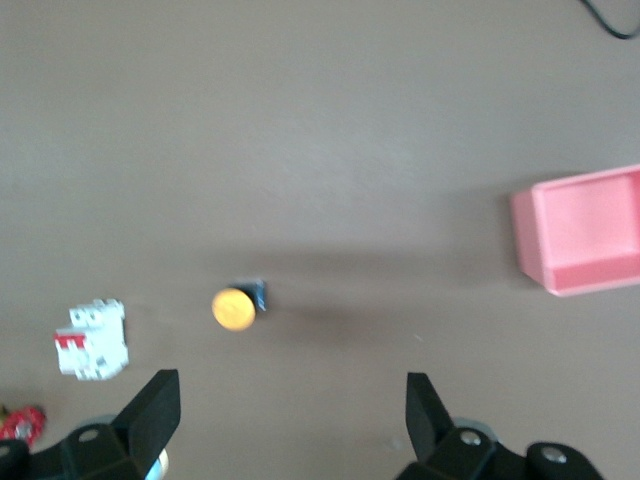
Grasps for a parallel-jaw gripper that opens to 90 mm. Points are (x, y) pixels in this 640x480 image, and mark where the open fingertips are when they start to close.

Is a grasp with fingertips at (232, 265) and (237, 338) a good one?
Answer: Yes

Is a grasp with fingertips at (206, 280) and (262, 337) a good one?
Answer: Yes

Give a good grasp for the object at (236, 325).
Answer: [[220, 281], [262, 322]]

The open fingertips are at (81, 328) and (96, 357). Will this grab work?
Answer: No

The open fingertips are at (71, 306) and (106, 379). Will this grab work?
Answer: Yes

